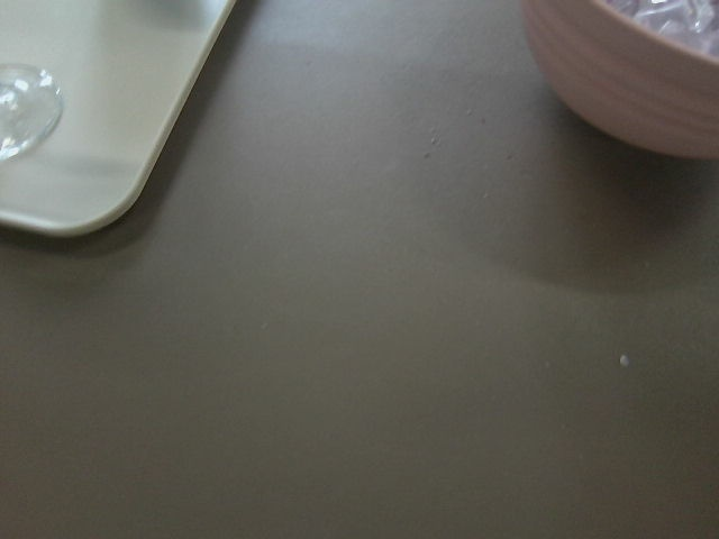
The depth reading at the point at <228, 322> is 23.2 cm.
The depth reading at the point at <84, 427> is 20.9 cm.
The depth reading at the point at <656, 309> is 23.6 cm.
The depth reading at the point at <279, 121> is 29.2 cm.
